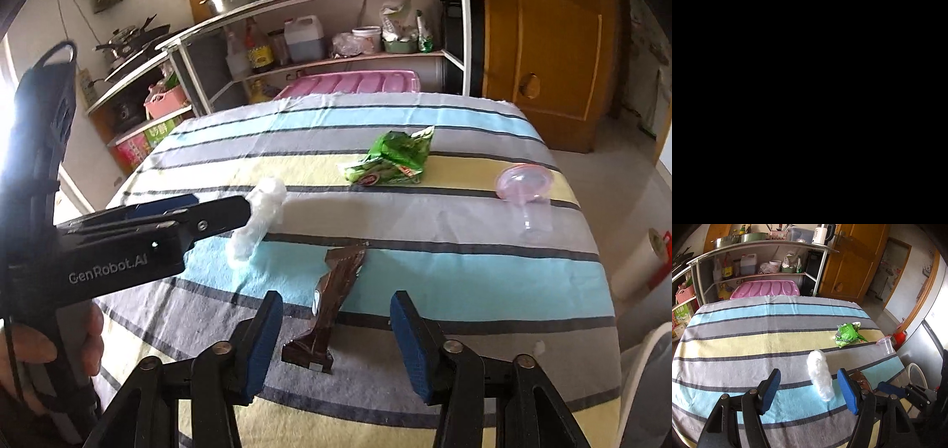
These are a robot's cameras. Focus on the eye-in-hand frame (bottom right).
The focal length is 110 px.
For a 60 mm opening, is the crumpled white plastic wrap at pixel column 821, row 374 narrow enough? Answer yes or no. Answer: Yes
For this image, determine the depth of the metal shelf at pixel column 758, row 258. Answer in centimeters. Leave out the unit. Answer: 72.5
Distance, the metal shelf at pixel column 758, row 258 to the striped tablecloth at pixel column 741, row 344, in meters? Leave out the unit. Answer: 1.090
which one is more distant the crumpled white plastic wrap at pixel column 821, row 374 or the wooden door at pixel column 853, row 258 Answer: wooden door
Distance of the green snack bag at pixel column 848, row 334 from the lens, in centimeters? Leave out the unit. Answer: 18.8
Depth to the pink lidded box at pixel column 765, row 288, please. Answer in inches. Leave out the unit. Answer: 27.6
